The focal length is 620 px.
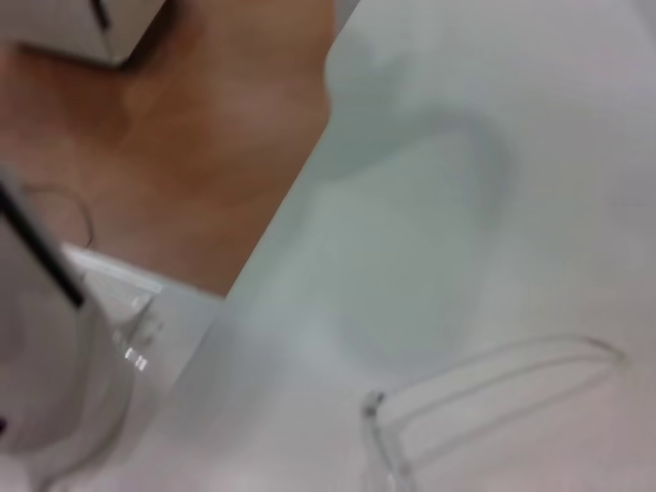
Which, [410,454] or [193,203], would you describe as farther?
[193,203]

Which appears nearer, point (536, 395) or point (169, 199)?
point (536, 395)

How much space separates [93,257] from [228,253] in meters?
0.261

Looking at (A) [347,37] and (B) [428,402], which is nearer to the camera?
(B) [428,402]

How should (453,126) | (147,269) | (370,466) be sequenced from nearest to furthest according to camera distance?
(370,466)
(453,126)
(147,269)

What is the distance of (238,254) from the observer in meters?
1.177

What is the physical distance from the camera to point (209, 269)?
1.169m

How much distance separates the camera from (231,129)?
1.311 meters

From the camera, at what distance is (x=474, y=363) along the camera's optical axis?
323 mm

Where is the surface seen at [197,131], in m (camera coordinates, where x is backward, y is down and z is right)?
(-1.301, -0.244, -0.288)

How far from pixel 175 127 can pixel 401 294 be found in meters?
1.068

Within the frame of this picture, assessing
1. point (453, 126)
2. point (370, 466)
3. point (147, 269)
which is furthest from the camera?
point (147, 269)

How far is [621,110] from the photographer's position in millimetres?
399

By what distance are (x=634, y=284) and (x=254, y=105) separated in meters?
1.109

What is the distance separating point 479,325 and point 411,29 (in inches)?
8.39

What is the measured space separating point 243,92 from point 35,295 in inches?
29.25

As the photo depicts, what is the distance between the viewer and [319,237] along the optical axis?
1.149ft

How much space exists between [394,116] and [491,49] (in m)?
0.090

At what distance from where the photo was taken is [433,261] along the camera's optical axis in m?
0.347

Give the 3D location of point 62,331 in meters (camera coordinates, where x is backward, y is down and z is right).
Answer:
(-0.812, 0.108, -0.354)

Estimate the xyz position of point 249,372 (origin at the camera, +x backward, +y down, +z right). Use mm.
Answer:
(-314, 63, -43)

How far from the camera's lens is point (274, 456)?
296mm

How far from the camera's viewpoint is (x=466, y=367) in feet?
1.055
